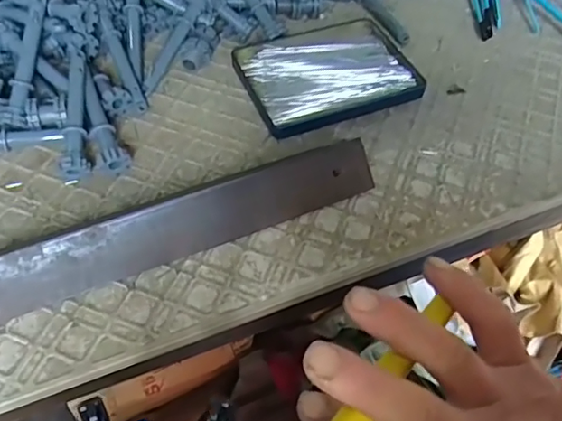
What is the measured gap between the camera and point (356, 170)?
35.8cm

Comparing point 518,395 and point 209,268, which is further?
point 209,268

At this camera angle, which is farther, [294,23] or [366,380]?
[294,23]

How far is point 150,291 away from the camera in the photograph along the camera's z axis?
12.38 inches

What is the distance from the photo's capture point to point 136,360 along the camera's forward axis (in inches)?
11.57

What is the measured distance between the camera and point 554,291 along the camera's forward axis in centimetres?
80.9

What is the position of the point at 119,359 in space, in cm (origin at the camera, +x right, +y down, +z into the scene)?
(-8.7, 8.0, 29.2)

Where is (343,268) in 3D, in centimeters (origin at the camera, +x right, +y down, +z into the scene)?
(3.8, 3.6, 33.0)

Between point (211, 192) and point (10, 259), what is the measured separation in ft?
0.385

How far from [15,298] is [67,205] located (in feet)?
0.235

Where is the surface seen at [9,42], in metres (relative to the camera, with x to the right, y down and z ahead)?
(-0.194, -0.120, 0.386)

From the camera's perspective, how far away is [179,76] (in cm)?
42.3

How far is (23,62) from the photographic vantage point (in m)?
0.372

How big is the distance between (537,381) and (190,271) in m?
0.192

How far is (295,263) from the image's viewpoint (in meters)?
0.331

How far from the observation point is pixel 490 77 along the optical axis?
437 millimetres

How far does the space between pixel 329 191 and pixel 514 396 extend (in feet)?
0.571

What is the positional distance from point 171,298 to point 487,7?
37.7cm

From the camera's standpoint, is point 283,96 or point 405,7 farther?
point 405,7

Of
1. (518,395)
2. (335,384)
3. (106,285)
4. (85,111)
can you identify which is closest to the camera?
(335,384)

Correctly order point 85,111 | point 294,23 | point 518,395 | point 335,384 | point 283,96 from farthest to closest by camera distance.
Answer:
point 294,23 → point 283,96 → point 85,111 → point 518,395 → point 335,384

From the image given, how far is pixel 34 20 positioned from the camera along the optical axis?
0.376 m
